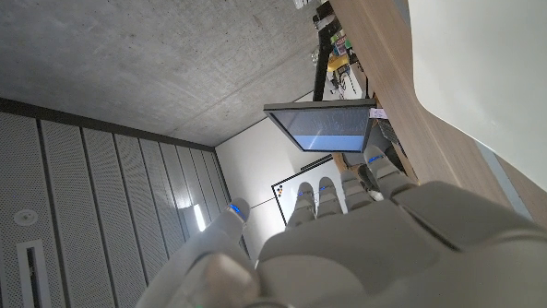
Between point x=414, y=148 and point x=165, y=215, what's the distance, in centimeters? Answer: Estimated: 184.0 centimeters.
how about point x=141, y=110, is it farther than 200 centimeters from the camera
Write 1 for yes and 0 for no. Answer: 0
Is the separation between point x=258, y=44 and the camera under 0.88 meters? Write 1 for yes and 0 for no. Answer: 0
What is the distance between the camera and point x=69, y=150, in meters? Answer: 1.283 meters or so.
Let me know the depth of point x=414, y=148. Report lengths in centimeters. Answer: 41.9 centimeters, roughly.
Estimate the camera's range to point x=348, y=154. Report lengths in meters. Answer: Its depth is about 1.793 meters.
